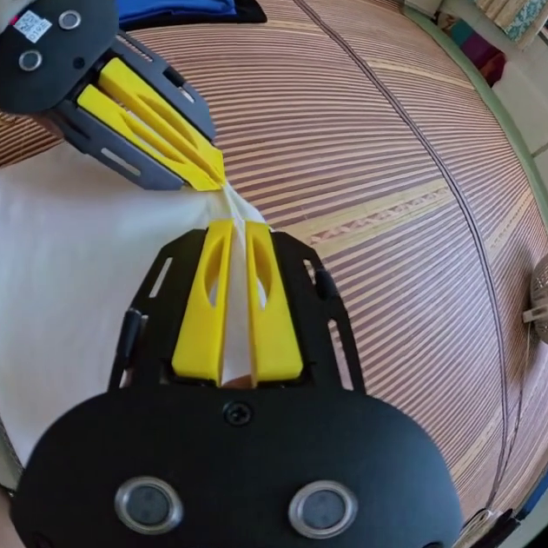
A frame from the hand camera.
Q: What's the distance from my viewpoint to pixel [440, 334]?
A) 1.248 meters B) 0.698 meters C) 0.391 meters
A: C) 0.391 meters
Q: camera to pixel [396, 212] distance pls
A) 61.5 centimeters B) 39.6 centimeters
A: B) 39.6 centimeters
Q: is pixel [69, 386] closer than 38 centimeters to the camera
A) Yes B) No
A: A) Yes
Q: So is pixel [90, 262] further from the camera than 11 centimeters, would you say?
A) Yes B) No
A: A) Yes
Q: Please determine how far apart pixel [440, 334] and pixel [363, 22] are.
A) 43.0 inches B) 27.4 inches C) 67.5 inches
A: A) 43.0 inches
